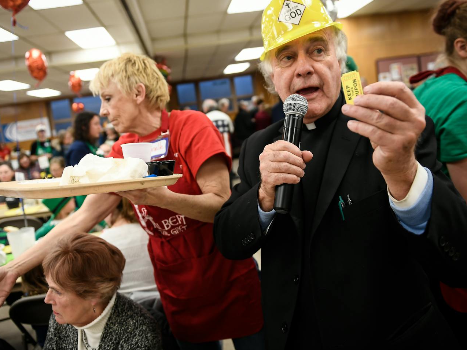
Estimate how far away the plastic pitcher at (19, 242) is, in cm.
217.4
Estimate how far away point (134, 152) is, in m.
1.030
